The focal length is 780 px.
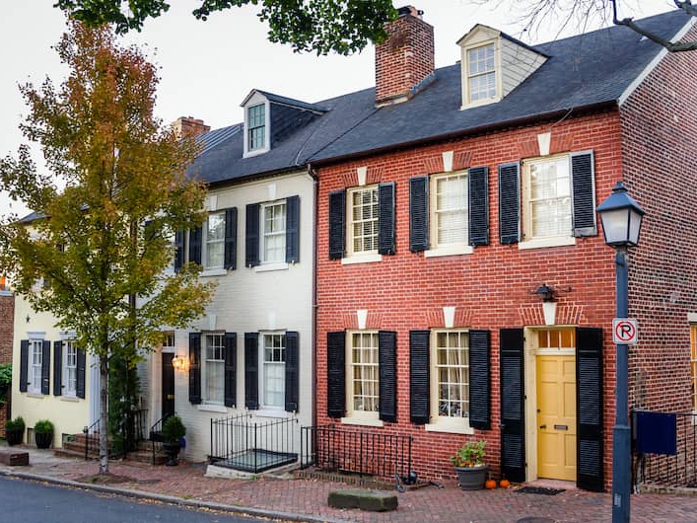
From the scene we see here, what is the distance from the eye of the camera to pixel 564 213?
1280cm

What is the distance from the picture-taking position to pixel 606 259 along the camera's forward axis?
39.6 ft

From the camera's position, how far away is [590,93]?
12.7 m

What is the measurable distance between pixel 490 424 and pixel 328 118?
9702 millimetres

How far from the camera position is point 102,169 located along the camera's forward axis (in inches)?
627

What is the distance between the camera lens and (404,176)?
1499 centimetres

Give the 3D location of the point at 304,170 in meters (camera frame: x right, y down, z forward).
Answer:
(-0.95, -1.96, 16.83)

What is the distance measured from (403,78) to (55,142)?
773cm

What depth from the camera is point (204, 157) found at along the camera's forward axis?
21.9 meters

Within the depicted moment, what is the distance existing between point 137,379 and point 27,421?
7048 mm

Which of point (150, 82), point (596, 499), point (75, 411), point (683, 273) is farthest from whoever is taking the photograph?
point (75, 411)

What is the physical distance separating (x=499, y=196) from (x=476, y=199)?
47 cm

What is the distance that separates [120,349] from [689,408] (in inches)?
449

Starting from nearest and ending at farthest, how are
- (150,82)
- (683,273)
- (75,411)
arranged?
(683,273), (150,82), (75,411)

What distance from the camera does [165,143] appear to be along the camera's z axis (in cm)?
1679

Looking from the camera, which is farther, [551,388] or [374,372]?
[374,372]

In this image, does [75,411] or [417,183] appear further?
[75,411]

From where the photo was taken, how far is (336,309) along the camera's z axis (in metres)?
15.9

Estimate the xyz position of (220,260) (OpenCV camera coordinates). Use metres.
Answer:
(-3.09, -0.04, 18.94)

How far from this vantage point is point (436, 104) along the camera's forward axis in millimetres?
16319

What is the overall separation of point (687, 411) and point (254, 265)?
30.9 feet

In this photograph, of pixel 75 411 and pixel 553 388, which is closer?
pixel 553 388

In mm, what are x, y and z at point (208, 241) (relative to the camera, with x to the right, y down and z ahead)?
(-3422, -494, 19208)
